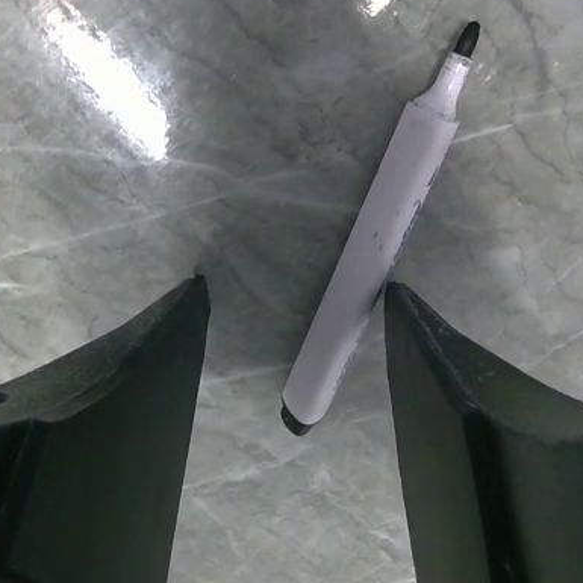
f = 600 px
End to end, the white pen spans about 117 mm.
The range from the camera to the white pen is 136 mm.
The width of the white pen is 13 mm.
